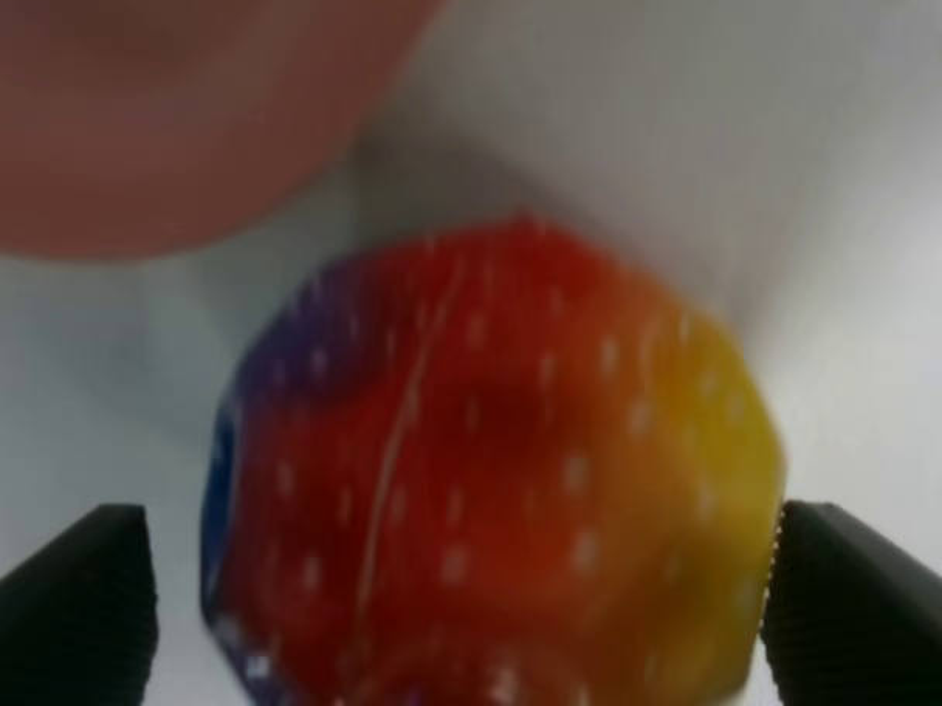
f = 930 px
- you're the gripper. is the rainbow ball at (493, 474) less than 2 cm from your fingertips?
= no
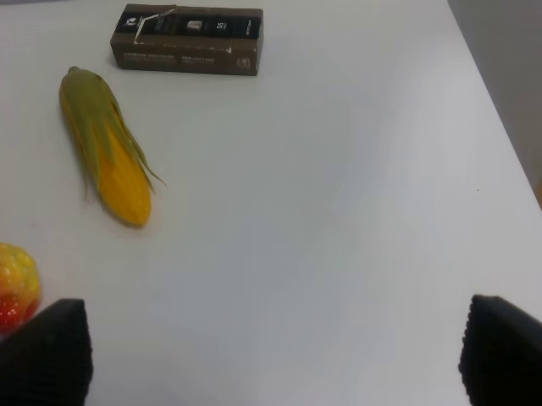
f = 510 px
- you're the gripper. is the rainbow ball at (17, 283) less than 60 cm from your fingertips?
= yes
